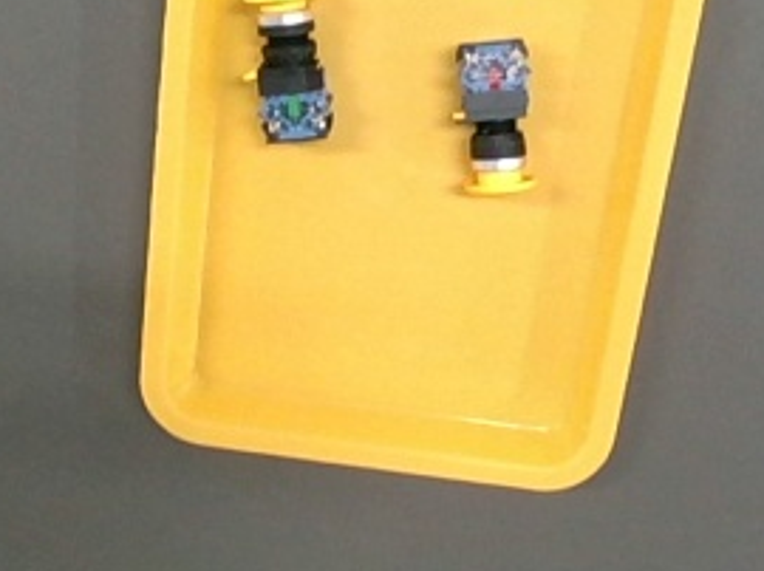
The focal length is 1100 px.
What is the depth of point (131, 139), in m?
0.60
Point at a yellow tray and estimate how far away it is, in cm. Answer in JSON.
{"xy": [349, 312], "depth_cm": 61.8}
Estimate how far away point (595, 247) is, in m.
0.60
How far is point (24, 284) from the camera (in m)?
0.62
